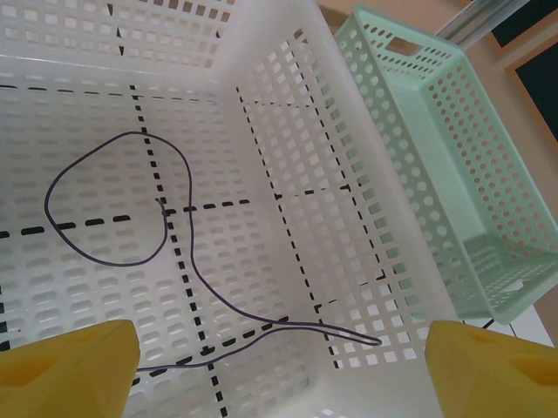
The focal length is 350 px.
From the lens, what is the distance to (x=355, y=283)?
0.814ft

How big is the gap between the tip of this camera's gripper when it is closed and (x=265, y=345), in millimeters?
162

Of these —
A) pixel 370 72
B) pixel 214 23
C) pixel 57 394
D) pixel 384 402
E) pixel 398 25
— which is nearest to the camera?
pixel 57 394

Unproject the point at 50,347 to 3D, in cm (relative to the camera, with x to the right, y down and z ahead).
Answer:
(-5.0, 3.0, 7.4)

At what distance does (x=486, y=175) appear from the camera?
0.49 metres

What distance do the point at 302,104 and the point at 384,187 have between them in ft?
0.31

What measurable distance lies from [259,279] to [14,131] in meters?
0.18

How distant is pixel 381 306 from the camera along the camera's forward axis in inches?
9.17

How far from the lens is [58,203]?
0.674ft

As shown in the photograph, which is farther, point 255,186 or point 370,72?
point 370,72

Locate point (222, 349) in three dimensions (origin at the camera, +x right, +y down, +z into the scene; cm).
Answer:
(-3.6, 9.1, 22.6)

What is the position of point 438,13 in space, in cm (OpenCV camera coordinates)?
(25.0, -30.8, 53.2)

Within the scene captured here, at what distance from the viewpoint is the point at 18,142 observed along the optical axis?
0.676 ft

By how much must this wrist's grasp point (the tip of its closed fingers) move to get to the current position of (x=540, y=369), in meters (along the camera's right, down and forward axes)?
(0.053, -0.001, -0.023)

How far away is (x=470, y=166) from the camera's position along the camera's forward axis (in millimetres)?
506

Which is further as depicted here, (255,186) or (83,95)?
(255,186)

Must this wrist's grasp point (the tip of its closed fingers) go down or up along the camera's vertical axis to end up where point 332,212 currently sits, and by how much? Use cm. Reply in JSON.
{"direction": "up", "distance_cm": 3.3}

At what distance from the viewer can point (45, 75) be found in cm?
23.0

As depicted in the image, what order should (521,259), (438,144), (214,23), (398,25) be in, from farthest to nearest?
(438,144), (521,259), (398,25), (214,23)

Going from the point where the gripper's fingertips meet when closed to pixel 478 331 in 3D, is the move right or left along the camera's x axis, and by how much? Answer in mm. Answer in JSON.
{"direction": "right", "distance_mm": 47}

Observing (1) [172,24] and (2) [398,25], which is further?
(2) [398,25]

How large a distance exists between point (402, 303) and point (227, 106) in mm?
217

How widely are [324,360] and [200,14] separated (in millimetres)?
288

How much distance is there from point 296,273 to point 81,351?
8.47 inches

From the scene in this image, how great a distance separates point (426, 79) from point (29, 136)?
0.53m

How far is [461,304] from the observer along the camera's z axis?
0.972ft

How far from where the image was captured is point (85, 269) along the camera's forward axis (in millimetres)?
200
